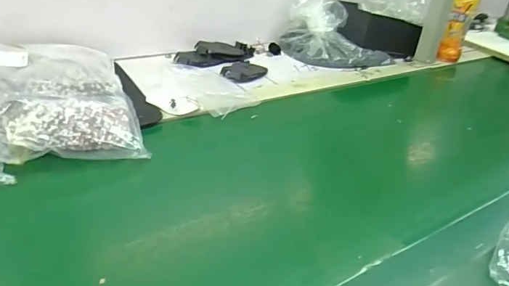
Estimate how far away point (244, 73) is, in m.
0.874
